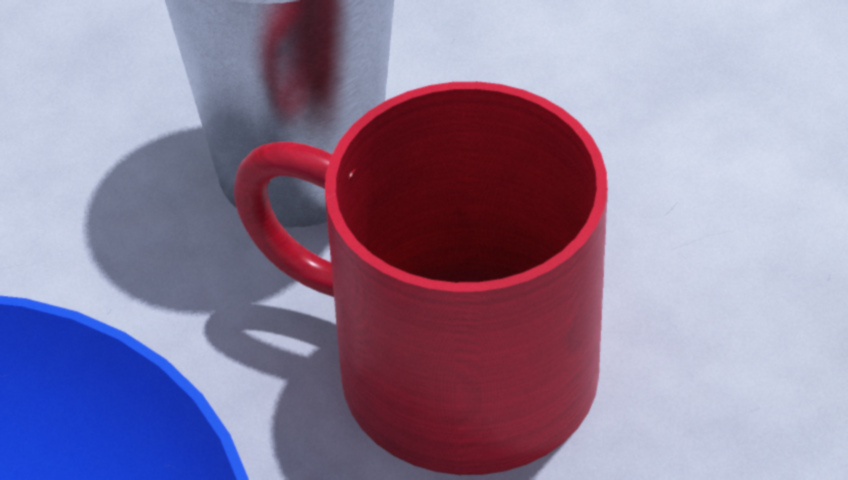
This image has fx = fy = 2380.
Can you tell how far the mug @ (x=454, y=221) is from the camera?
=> 72.4 cm
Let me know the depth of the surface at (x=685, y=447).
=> 70.0 cm
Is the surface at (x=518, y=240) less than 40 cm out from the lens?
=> No
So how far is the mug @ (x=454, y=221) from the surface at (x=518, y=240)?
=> 2.0 cm
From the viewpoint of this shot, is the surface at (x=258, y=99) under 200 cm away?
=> Yes
